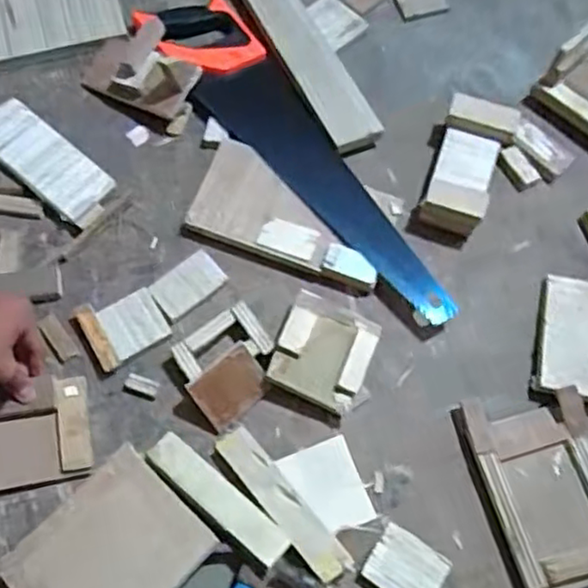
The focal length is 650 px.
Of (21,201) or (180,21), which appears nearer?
(21,201)

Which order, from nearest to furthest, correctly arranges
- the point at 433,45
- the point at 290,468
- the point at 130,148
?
the point at 290,468
the point at 130,148
the point at 433,45

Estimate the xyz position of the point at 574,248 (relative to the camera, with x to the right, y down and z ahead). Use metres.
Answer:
(0.314, -0.051, 0.761)

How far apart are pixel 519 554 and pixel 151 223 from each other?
498 mm

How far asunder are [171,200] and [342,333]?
25.0 centimetres

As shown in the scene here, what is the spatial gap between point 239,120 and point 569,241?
0.41m

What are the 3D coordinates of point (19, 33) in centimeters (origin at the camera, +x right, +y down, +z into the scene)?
(-36.4, -34.4, 83.4)

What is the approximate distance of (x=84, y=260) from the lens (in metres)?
0.70

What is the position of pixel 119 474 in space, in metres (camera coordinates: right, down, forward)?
(-0.166, 0.172, 0.604)

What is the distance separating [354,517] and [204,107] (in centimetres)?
49.6

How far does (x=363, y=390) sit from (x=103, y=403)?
265mm

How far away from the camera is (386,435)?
0.66m

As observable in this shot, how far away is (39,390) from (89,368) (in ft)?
0.19

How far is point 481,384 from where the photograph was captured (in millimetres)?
690

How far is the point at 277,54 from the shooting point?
806mm

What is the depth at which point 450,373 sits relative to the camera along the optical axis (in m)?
0.69

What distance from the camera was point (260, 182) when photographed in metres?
0.74

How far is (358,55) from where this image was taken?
851 millimetres

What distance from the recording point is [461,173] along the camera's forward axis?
2.396ft

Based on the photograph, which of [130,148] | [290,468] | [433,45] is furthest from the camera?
[433,45]

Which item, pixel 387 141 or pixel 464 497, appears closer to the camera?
pixel 464 497

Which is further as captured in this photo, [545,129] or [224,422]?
[545,129]

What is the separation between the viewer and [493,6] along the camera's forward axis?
899 millimetres
